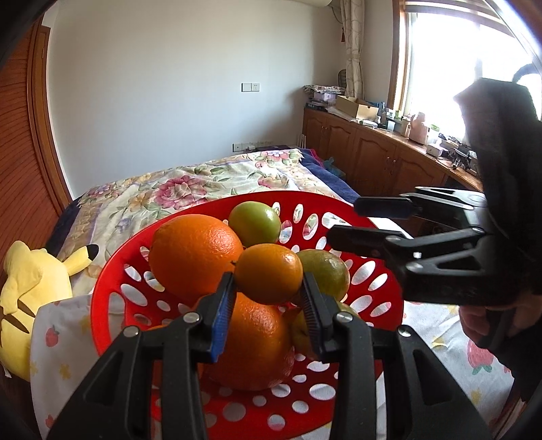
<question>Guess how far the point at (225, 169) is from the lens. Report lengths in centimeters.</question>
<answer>about 109.1 cm</answer>
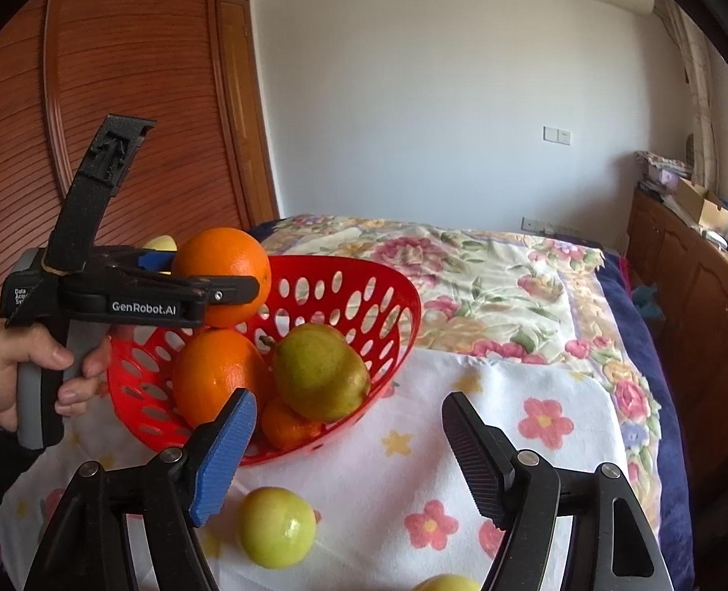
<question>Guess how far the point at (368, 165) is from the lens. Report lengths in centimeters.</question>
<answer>about 191.4 cm</answer>
